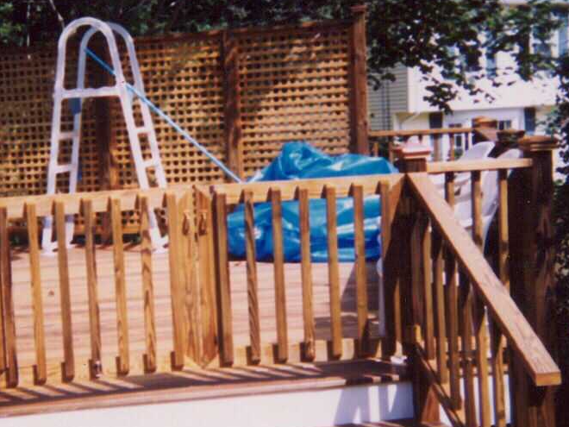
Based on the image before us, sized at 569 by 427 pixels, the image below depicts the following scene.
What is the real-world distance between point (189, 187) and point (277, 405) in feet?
3.19

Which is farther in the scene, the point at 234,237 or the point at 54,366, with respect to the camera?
the point at 234,237

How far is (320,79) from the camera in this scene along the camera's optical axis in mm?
7322

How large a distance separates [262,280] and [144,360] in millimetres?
2071

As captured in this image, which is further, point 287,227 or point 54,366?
point 287,227

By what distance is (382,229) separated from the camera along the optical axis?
3.74 metres

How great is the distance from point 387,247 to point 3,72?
15.6 feet

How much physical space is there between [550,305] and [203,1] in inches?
303

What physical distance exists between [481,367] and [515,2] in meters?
16.5

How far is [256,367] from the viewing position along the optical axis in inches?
149

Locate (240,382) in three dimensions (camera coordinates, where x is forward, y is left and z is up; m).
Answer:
(3.65, 0.18, -0.70)

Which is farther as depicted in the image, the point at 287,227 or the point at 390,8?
the point at 390,8

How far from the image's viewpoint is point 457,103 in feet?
66.7

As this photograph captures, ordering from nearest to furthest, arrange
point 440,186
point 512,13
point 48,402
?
1. point 48,402
2. point 440,186
3. point 512,13

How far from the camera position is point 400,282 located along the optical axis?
3.79 metres

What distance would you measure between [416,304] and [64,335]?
145 centimetres

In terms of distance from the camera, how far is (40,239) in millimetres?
8354

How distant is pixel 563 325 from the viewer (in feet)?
20.1

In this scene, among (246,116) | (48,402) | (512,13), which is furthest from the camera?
(512,13)

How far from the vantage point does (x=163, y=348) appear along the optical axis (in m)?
4.07

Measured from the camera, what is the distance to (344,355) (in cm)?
376

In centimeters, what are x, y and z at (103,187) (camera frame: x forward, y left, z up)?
(740, 153, 22)

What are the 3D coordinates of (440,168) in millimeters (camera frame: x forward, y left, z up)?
(3653, -637, 183)
